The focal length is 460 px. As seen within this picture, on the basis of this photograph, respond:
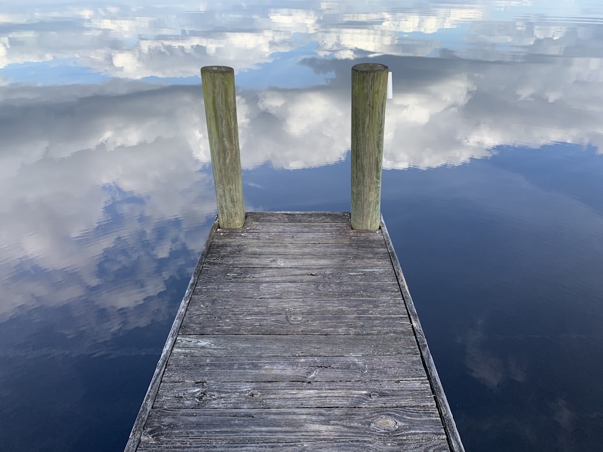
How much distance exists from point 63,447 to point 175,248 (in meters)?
3.93

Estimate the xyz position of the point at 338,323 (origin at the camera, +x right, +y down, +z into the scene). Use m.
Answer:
(0.28, 0.73, 3.47)

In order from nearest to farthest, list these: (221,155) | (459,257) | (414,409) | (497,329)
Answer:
(414,409) → (221,155) → (497,329) → (459,257)

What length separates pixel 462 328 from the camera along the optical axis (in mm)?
5961

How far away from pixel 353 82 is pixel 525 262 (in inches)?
176

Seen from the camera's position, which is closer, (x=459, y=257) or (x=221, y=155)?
(x=221, y=155)

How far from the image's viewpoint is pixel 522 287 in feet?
21.2

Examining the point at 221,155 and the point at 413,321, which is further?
the point at 221,155

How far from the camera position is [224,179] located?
4.65 metres

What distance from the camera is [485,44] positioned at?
933 inches

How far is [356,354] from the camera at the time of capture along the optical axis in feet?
10.4

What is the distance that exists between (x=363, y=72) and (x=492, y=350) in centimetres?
360

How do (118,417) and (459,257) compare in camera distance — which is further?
(459,257)

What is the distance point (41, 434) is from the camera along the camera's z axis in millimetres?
4512

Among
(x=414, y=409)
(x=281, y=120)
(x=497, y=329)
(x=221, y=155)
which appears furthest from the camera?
(x=281, y=120)

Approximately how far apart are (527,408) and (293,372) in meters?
3.03

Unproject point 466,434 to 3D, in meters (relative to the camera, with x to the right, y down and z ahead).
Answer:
(1.61, 2.03, 4.52)

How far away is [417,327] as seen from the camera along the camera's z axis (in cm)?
340

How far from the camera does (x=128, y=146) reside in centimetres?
1143

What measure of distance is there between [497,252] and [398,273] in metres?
4.04

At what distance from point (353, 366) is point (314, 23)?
3425cm

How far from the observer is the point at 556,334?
559cm

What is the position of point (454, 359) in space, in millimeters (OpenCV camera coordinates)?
(1836, 1598, 5543)
